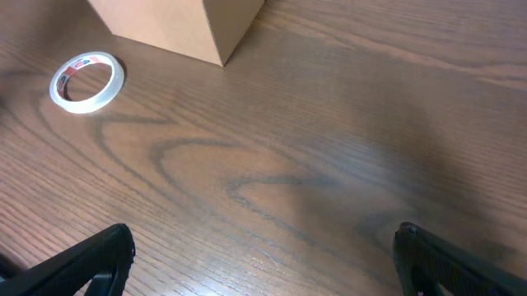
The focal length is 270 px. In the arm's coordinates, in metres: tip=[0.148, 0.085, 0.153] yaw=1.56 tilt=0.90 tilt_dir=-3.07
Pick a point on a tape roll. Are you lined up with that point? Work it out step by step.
Tape roll: at (81, 107)
Going straight down, the gripper lands at: (279, 266)
Error right in the image ≈ -0.242 m
Error up in the image ≈ 0.180 m
Image right, in the arm's axes = (cos(yaw), sin(yaw)) = (cos(1.56), sin(1.56)) = (0.011, 1.000)
Image up, in the arm's axes = (-sin(yaw), cos(yaw)) = (-1.000, 0.011)
Move = error right · image right + error up · image up = -0.242 · (0.011, 1.000) + 0.180 · (-1.000, 0.011) = (-0.183, -0.240) m
New position = tip + move = (0.148, 0.085) + (-0.183, -0.240) = (-0.035, -0.155) m
Distance to move = √((-0.183)² + (-0.240)²) = 0.302 m
Lined up (within 0.02 m)? 0.302 ≥ 0.02, so no
